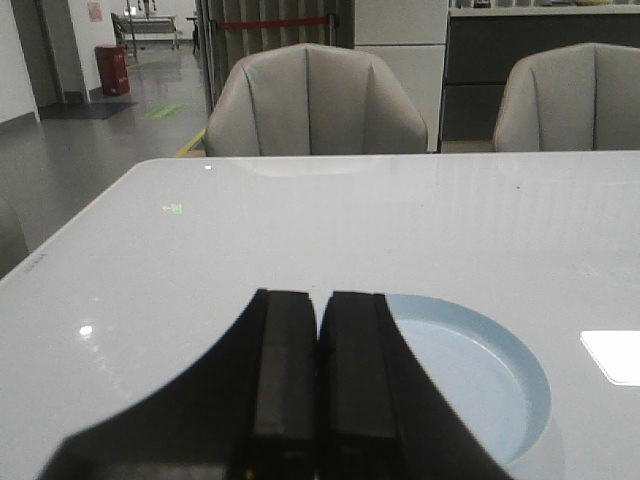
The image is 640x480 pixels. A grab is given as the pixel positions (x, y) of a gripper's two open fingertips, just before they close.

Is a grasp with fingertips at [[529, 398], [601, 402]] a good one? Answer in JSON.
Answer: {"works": false, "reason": "slips"}

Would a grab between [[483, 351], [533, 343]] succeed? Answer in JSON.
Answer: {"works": true}

